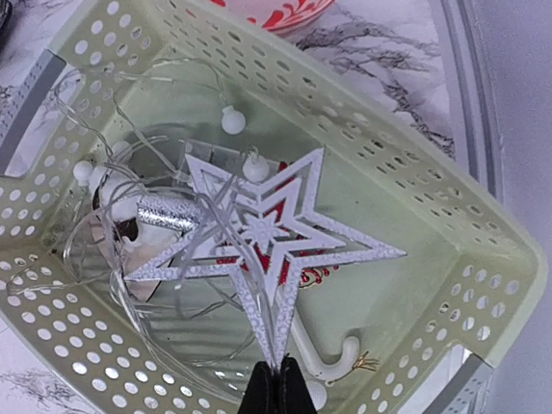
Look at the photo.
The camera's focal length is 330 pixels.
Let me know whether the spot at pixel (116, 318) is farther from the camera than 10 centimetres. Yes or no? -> yes
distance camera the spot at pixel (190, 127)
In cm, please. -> 21.8 centimetres
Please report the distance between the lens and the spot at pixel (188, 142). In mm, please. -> 218 millimetres
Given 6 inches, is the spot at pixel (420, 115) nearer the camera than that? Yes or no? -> no
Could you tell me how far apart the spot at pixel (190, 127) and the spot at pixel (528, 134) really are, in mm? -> 272 millimetres
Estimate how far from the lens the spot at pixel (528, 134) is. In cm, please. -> 22.0 centimetres
